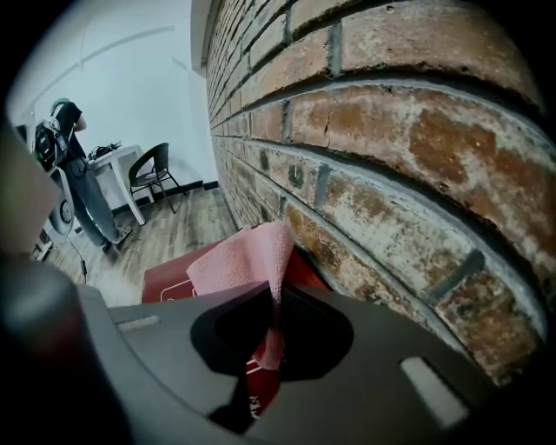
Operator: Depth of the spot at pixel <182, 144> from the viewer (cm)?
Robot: 121.8cm
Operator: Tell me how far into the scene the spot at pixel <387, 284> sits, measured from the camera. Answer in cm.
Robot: 7.5cm
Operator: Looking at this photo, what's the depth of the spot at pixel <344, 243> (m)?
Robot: 0.107m
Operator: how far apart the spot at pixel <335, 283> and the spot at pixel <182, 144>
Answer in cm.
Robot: 187.0cm
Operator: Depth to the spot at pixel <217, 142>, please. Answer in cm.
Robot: 73.7cm
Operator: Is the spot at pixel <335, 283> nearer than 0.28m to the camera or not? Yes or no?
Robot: yes
